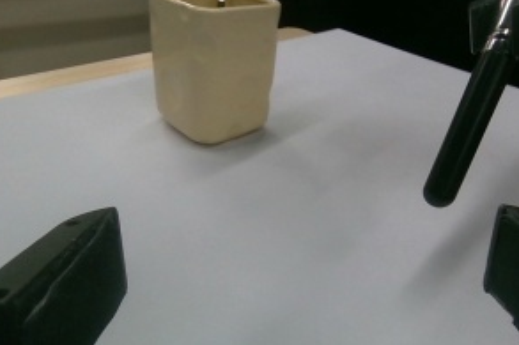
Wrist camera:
So in this shot, is the cup right or left of the black handle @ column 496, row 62?
left

To end up at the cup, does the black handle have to move farther from the camera or closer to it?
farther

Is the width of the black handle shorter than 30 mm?
yes

